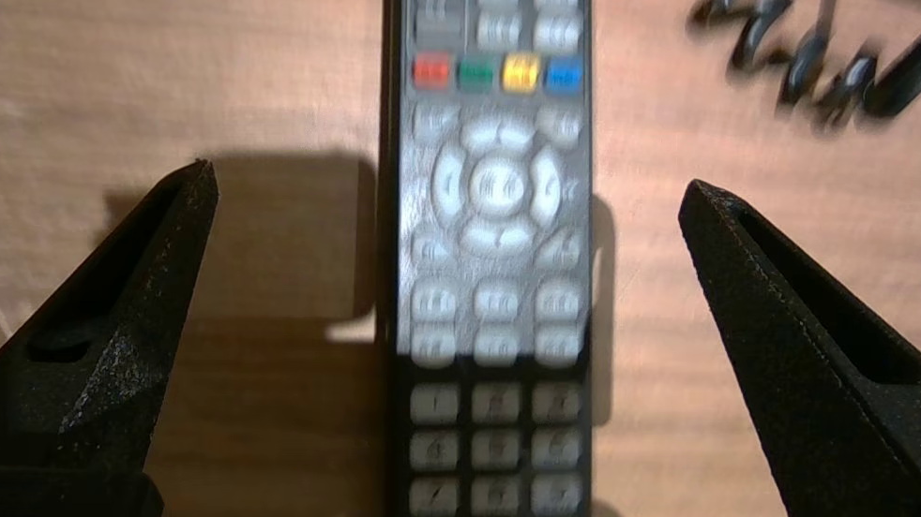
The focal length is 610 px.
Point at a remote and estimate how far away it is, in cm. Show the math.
Position in the image: (488, 110)
Endpoints: (387, 213), (589, 213)
Span in the image = 589 - 387 = 202 px
Physical span ~ 4.7 cm
Depth = focal length * physical span / span in the image = 610 * 4.7 / 202 = 14.2 cm
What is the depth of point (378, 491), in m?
0.16
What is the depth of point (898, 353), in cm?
7.5
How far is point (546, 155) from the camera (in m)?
0.14
